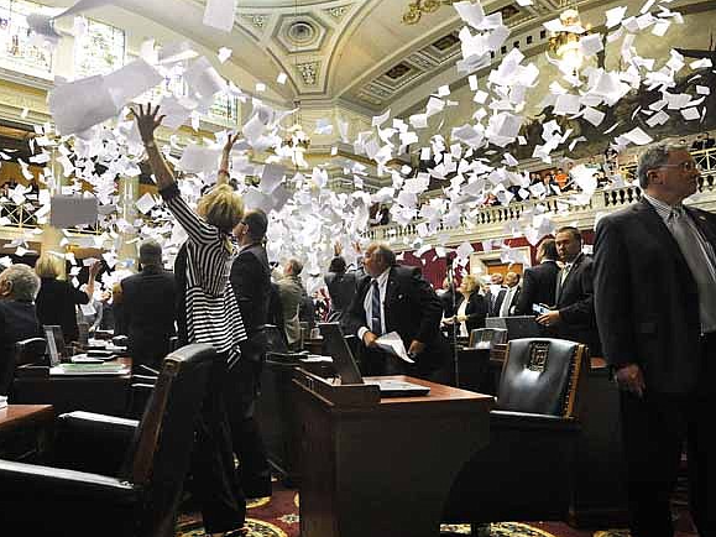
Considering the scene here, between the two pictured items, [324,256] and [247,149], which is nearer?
[247,149]

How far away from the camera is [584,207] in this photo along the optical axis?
44.1 ft

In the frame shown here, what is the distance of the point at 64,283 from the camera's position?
4697mm

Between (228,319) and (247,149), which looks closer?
(228,319)

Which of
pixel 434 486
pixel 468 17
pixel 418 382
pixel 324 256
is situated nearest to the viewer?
pixel 434 486

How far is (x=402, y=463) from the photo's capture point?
1.78m

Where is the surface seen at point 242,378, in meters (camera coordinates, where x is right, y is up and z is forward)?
(-0.55, -0.53, 2.91)

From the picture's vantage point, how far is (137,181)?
1445 centimetres

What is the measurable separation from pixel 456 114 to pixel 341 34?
4.03m

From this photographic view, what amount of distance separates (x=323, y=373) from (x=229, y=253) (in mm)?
963

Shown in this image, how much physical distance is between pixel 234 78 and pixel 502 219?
7.64 m

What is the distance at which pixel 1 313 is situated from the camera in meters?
2.77

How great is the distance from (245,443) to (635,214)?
1.99 meters

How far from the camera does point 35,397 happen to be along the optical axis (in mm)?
2702

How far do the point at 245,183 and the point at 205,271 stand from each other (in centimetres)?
476

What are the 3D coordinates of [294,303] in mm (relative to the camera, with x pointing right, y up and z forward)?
(-501, -279, 4818)

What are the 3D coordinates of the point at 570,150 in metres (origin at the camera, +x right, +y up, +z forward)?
(5.21, 2.90, 14.99)

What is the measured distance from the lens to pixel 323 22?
14.9 metres

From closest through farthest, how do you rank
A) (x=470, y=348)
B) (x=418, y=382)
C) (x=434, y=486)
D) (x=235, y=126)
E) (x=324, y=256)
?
(x=434, y=486), (x=418, y=382), (x=470, y=348), (x=324, y=256), (x=235, y=126)

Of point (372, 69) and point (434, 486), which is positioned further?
point (372, 69)

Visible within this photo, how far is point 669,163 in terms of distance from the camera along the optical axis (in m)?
2.15

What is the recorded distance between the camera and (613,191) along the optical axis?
12.7 m

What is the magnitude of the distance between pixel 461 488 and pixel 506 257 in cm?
420
